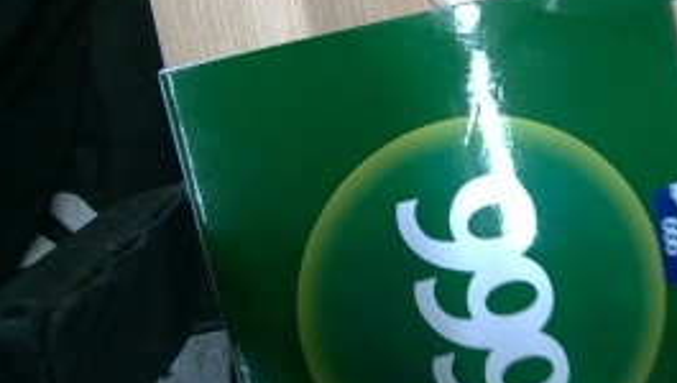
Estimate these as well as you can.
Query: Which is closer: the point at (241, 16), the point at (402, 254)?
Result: the point at (402, 254)
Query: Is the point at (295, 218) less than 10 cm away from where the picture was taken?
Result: yes
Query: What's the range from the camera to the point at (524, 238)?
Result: around 7.8 cm
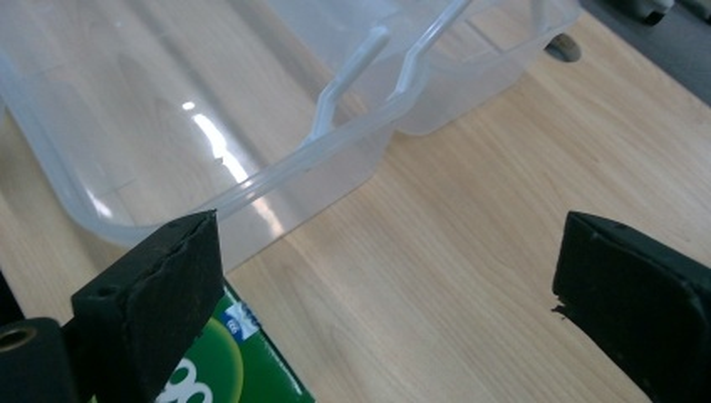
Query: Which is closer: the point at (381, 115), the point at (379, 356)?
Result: the point at (381, 115)
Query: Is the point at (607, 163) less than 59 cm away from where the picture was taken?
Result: yes
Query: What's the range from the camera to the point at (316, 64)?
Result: around 33.5 cm
